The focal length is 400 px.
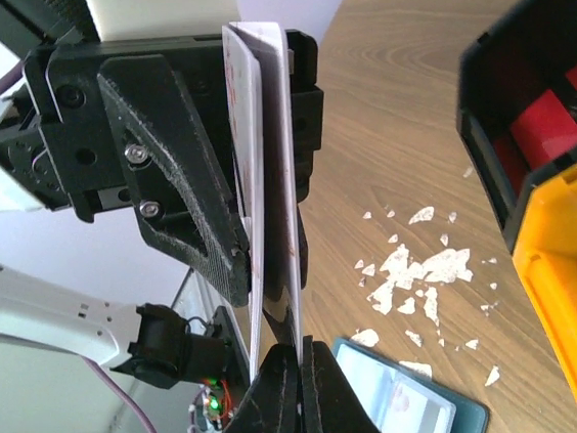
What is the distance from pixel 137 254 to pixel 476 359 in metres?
0.68

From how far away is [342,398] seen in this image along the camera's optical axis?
0.06 metres

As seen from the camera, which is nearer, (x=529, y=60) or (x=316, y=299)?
(x=529, y=60)

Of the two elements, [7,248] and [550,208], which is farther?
[7,248]

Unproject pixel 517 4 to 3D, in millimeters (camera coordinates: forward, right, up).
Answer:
(233, 135, 125)

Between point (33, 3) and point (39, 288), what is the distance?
33.0 centimetres

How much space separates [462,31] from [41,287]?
499 millimetres

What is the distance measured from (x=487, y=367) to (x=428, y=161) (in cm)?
18.6

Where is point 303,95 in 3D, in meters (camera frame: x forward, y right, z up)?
(0.159, 0.006, 0.048)

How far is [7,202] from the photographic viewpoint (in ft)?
0.84

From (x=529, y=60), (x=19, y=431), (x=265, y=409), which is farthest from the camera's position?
(x=19, y=431)

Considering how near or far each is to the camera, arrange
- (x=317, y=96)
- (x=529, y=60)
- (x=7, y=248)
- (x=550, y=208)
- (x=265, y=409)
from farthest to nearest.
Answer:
(x=7, y=248)
(x=529, y=60)
(x=550, y=208)
(x=317, y=96)
(x=265, y=409)

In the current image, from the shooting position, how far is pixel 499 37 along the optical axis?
0.24 metres

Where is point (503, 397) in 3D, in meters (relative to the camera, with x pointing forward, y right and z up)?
(0.237, 0.132, -0.111)

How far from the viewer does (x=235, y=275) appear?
90 millimetres

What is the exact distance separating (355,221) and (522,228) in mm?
225

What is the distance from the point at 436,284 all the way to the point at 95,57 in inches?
10.80

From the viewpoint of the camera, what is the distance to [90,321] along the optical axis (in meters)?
0.44

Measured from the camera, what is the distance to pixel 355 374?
33.5 centimetres

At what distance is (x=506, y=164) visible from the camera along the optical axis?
253mm

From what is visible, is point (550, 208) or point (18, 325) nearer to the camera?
point (550, 208)

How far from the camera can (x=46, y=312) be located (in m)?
0.41

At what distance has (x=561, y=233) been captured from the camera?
195mm
